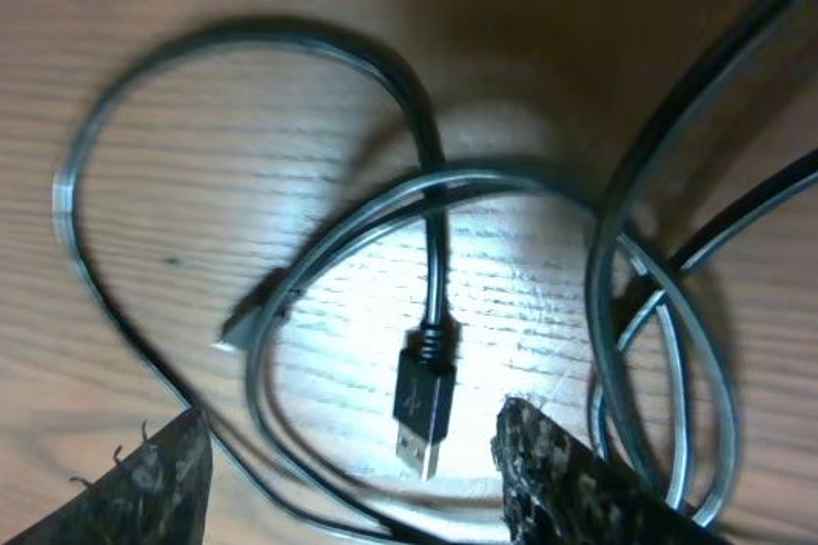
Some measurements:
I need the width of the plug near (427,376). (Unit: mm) 15 mm
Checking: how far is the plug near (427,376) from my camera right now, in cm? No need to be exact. 13 cm
